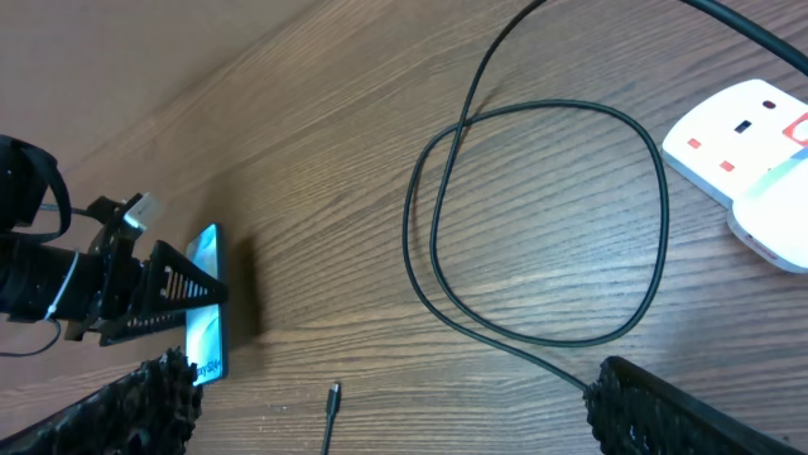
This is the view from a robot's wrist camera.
Are the gripper fingertips closer than 20 cm to the phone at pixel (206, 335)?
[A] No [B] Yes
[A]
